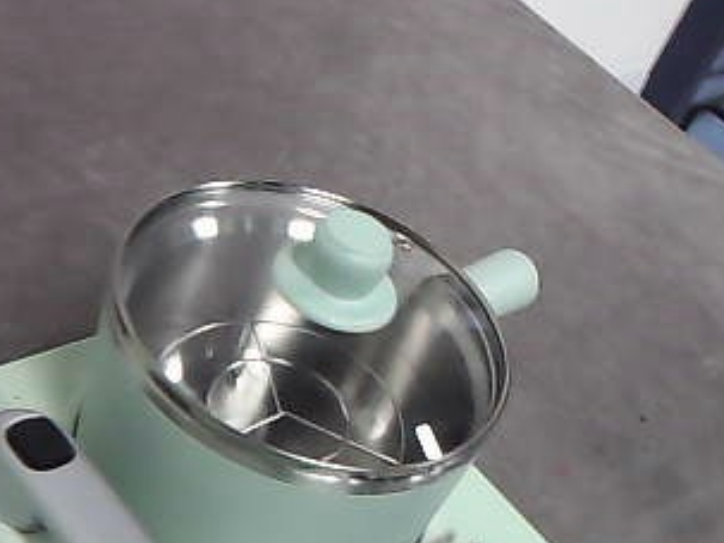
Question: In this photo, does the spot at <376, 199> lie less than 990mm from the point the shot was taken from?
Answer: yes

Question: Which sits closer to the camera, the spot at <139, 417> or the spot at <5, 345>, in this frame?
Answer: It's the spot at <139, 417>.

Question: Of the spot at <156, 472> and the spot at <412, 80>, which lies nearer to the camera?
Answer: Looks like the spot at <156, 472>.

